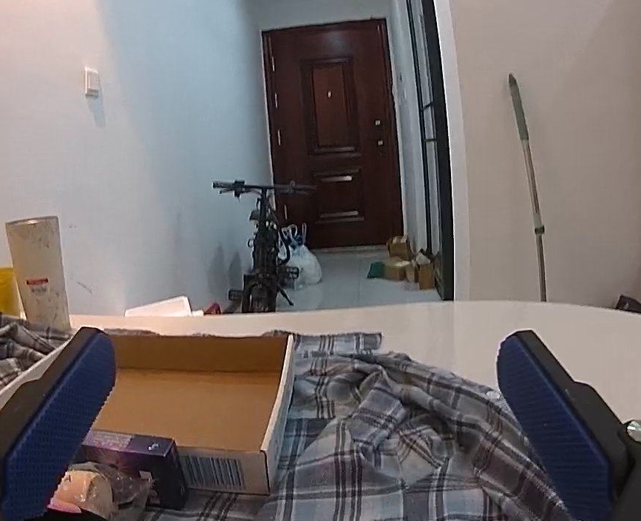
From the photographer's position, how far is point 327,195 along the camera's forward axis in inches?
169.62

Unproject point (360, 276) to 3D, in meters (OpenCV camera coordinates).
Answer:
(0.309, 0.126, 3.529)

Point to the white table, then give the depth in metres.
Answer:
(636, 358), 0.382 metres

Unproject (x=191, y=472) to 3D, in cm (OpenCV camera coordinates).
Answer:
(-8.5, 14.6, 27.7)

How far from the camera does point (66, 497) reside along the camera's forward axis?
0.662 ft

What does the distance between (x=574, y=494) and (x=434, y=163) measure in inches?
112.46

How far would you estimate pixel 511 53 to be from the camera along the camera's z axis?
1.404 metres

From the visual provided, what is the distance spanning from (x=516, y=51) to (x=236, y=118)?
2.235 metres

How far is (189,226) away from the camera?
227.4 centimetres

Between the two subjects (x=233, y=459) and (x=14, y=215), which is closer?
(x=233, y=459)

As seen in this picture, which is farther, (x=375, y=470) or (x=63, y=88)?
(x=63, y=88)

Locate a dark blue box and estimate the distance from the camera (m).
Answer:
(134, 451), 0.250 m

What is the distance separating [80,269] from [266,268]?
136.9 centimetres

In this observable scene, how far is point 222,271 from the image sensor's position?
2797 mm

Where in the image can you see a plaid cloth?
(364, 482)

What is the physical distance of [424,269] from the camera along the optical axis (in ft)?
10.081

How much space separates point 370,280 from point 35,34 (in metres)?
2.766

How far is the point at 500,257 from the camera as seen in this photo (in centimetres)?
156.0

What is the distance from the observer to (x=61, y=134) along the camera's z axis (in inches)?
47.24

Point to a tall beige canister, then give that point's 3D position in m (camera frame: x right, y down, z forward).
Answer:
(38, 272), at (-0.386, 0.028, 0.540)

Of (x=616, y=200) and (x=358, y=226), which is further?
(x=358, y=226)
